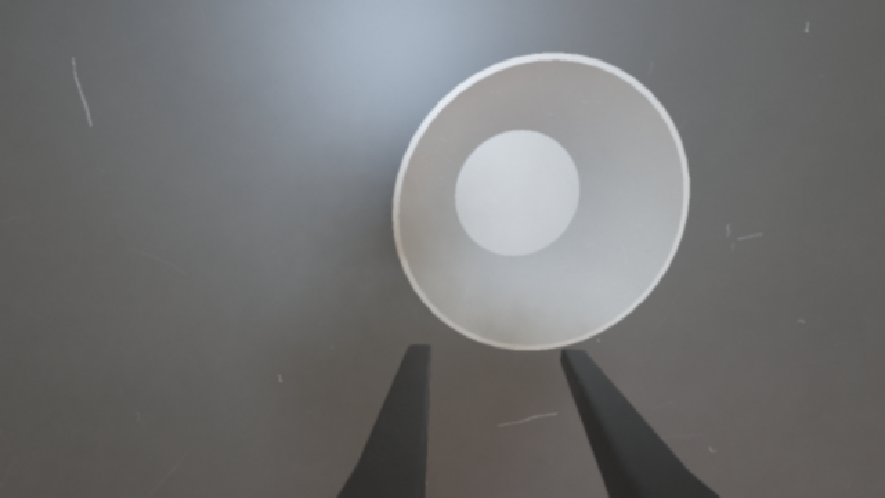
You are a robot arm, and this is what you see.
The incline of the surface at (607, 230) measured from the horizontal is 56 degrees.
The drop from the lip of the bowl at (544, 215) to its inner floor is 44 millimeters.
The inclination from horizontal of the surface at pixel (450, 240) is 56 degrees.
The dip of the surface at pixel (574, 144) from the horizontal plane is 55 degrees.
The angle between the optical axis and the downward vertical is 18 degrees.
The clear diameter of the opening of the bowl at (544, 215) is 120 millimeters.
